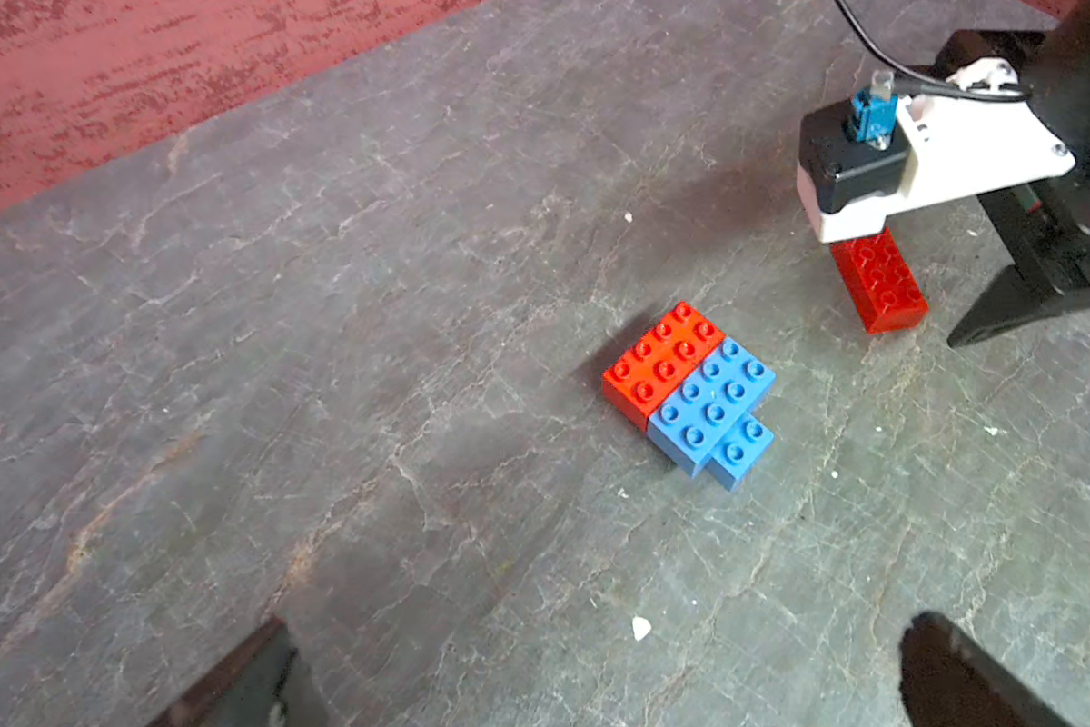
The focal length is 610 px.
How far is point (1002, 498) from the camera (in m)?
0.32
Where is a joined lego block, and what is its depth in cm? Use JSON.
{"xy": [726, 389], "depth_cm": 30.7}
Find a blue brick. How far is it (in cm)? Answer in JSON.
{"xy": [744, 446], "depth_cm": 31.2}
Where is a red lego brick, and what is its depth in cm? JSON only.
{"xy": [647, 374], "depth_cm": 31.5}
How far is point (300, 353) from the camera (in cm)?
36.5
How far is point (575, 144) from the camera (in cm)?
46.4
